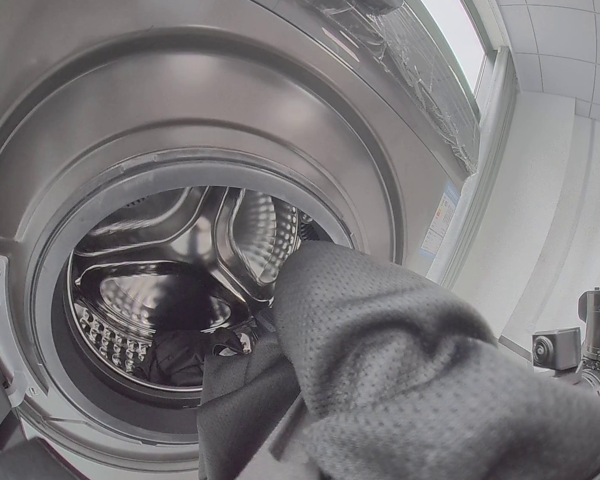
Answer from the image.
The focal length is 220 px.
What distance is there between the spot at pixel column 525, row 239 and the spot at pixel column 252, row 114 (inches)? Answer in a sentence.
Taking depth into account, the spot at pixel column 525, row 239 and the spot at pixel column 252, row 114 are 94.8 in apart.
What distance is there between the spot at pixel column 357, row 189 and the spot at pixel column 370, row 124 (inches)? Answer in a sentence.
Taking depth into account, the spot at pixel column 357, row 189 and the spot at pixel column 370, row 124 are 2.3 in apart.
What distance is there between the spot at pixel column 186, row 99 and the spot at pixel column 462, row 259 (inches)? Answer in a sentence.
Taking depth into account, the spot at pixel column 186, row 99 and the spot at pixel column 462, row 259 are 93.9 in apart.
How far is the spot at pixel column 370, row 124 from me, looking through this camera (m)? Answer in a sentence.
The range from the camera to the spot at pixel column 370, row 124 is 0.166 m.
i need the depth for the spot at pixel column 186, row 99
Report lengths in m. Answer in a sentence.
The spot at pixel column 186, row 99 appears at a camera distance of 0.112 m.
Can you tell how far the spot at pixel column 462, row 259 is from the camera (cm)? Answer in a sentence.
Relative to the camera, the spot at pixel column 462, row 259 sits at a depth of 180.7 cm.
